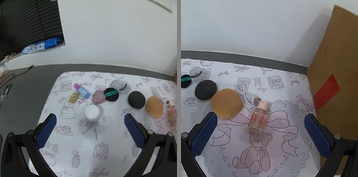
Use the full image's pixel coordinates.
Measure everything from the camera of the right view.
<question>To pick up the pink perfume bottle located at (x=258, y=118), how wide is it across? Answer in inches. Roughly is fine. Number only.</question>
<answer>1</answer>
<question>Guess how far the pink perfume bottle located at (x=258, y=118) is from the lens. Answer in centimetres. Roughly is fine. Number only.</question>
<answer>18</answer>
